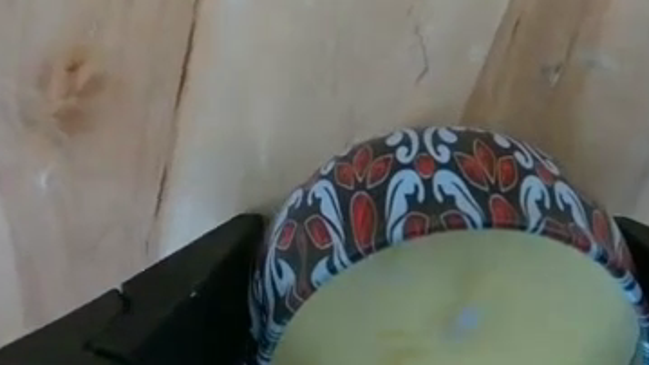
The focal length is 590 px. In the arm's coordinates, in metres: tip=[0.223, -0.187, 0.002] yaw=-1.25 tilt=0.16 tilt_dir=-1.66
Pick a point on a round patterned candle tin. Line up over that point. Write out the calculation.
Round patterned candle tin: pixel (449, 324)
Where the gripper would land: (435, 240)
Offset right in the picture ~ -0.002 m
Offset up in the picture ~ -0.003 m
Picture right, in the arm's axes = (cos(yaw), sin(yaw)) = (cos(-1.25), sin(-1.25)) = (0.315, -0.949)
Picture up, in the arm's axes = (-sin(yaw), cos(yaw)) = (0.949, 0.315)
Move = offset right * picture right + offset up * picture up = -0.002 * (0.315, -0.949) + (-0.003) * (0.949, 0.315) = (-0.003, 0.001) m
Target = tip + move = (0.223, -0.187) + (-0.003, 0.001) = (0.220, -0.186) m
Length of the move = sqrt((-0.003)**2 + 0.001**2) = 0.003 m
Lined up before the move (within 0.02 m)? 0.003 < 0.02, so yes
